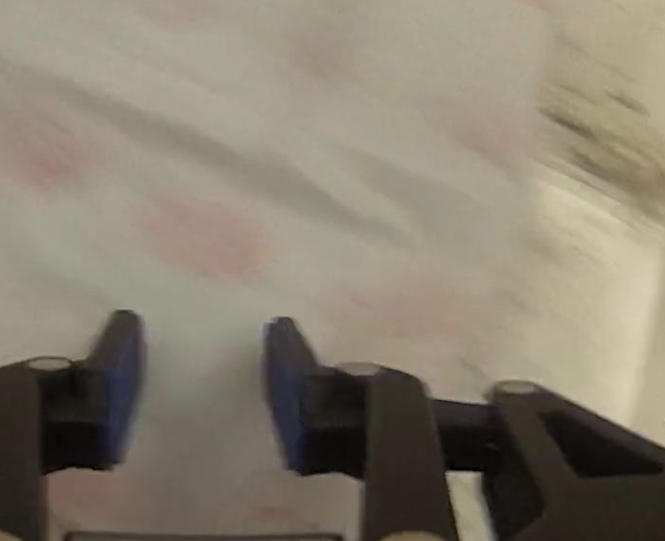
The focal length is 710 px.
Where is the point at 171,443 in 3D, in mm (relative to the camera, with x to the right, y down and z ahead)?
(-36, 41, 161)

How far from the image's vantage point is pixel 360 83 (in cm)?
22.1

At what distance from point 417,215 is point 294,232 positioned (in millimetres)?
36

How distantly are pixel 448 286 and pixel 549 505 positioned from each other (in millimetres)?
127

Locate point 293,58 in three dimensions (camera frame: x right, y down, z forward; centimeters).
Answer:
(-1.1, -6.7, 22.2)

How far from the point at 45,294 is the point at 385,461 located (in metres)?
0.122

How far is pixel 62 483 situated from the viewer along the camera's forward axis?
0.150m

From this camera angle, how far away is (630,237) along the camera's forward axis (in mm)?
214

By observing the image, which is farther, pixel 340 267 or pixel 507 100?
pixel 507 100

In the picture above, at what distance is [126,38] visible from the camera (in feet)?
0.700

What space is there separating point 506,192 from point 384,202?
39 millimetres

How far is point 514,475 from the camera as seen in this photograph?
0.267 feet

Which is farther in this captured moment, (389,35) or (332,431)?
(389,35)

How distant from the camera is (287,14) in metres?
0.231

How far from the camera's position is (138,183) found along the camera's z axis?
0.190 m

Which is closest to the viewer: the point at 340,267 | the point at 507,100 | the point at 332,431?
the point at 332,431

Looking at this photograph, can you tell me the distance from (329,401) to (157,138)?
0.125 meters

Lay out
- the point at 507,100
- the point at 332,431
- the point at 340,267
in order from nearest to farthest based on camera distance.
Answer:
1. the point at 332,431
2. the point at 340,267
3. the point at 507,100

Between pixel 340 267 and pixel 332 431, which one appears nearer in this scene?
pixel 332 431

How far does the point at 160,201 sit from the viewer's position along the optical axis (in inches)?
7.44

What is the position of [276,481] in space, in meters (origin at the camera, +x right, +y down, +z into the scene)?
(-0.012, 0.049, 0.162)

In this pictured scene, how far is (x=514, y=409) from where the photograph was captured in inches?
3.57

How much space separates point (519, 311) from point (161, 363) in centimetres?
9.7
